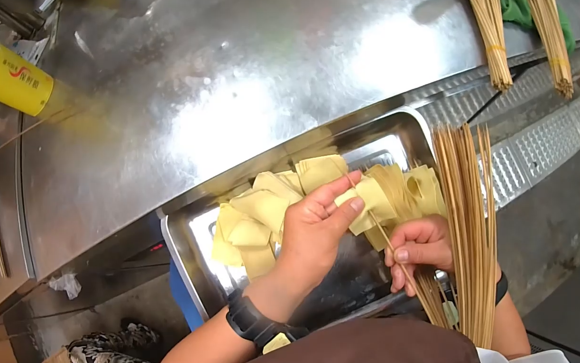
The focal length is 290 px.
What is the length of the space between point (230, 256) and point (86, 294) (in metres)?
1.147

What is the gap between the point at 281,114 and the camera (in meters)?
0.321

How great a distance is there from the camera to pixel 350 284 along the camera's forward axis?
40.5 cm

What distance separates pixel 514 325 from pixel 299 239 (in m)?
0.308

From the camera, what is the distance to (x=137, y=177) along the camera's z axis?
34.1 centimetres

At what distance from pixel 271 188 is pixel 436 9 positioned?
352mm

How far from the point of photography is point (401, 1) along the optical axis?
336 millimetres

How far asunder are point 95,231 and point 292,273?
284 millimetres

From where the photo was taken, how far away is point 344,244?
0.411 m

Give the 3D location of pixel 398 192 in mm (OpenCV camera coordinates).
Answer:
(135, 12, 349)

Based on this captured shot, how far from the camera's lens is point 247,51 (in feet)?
1.142

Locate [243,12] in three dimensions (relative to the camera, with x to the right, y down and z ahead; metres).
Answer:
(-0.069, -0.246, 0.368)

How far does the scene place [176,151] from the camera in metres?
0.336

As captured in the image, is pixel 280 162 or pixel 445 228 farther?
pixel 280 162

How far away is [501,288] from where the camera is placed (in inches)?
10.75

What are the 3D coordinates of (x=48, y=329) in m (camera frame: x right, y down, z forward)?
(-1.599, 0.894, 1.219)

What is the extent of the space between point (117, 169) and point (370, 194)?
0.323 m

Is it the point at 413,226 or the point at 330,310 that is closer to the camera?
the point at 413,226

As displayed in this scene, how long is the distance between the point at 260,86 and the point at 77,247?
1.130ft

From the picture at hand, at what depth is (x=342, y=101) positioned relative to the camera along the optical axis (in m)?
0.315
